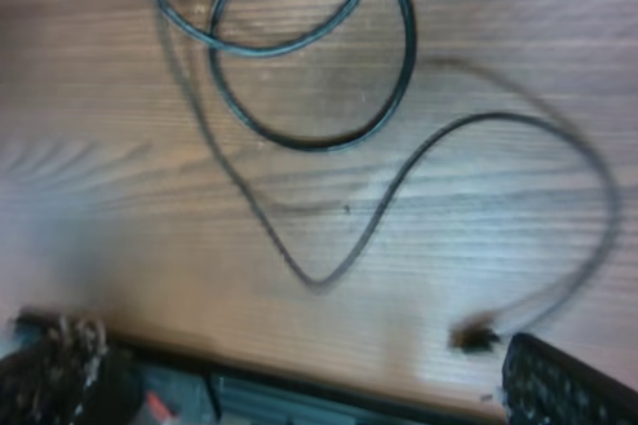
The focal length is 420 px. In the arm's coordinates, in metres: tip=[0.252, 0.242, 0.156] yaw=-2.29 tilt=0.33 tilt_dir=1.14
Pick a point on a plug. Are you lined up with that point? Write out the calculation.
Plug: at (475, 337)
Spot straight below the gripper: (396, 126)
Error right in the picture ≈ 0.067 m
Error up in the picture ≈ -0.139 m
Picture right, in the arm's axes = (cos(yaw), sin(yaw)) = (cos(-2.29), sin(-2.29)) = (-0.659, -0.752)
Picture up, in the arm's axes = (-sin(yaw), cos(yaw)) = (0.752, -0.659)
Move = error right × picture right + error up × picture up = 0.067 × (-0.659, -0.752) + (-0.139) × (0.752, -0.659) = (-0.149, 0.041) m
Goal = tip + move = (0.252, 0.242) + (-0.149, 0.041) = (0.103, 0.283) m
Length of the move = √((-0.149)² + 0.041²) = 0.155 m
Lined up (within 0.02 m)? 0.155 ≥ 0.02, so no
